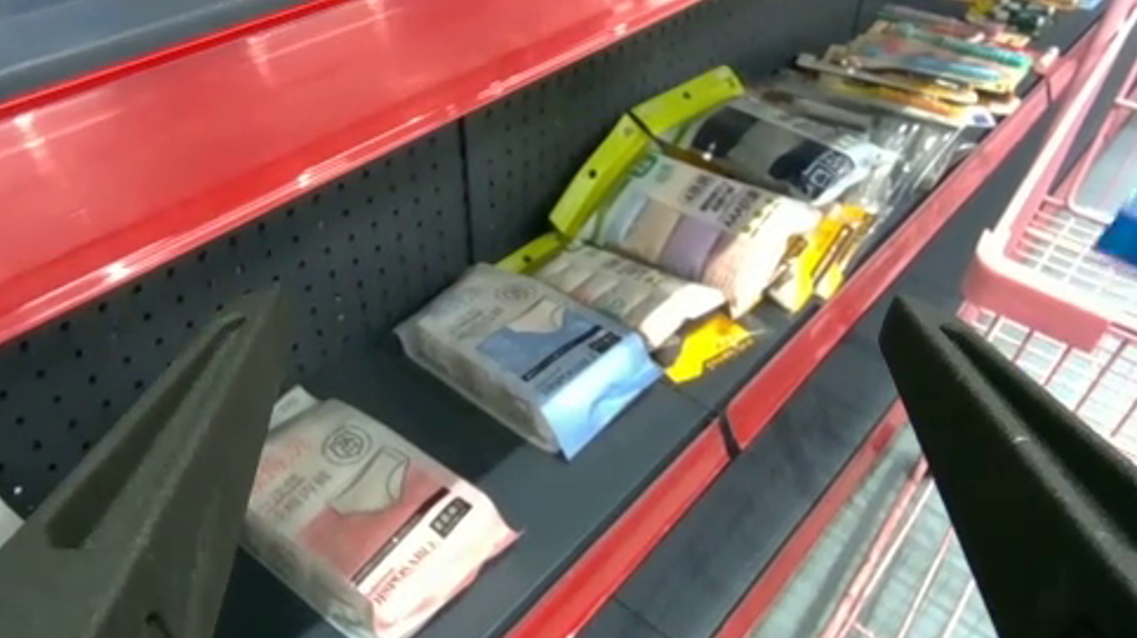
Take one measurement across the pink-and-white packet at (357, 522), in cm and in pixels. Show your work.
Actual span ≈ 12.5 cm
Edges: (296, 595), (419, 450)
Span in pixels = √((419 - 296)² + (595 - 450)²) = 190 px
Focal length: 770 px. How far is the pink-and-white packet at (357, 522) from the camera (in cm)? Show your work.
Distance from the camera = focal length · actual span / span in pixels = 770 · 12.5 / 190 = 50.7 cm
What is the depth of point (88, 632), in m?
0.071
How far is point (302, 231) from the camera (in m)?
0.626
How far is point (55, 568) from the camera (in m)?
0.077
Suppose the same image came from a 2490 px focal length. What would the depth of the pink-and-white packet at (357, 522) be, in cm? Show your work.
Distance from the camera = focal length · actual span / span in pixels = 2490 · 12.5 / 190 = 163.8 cm
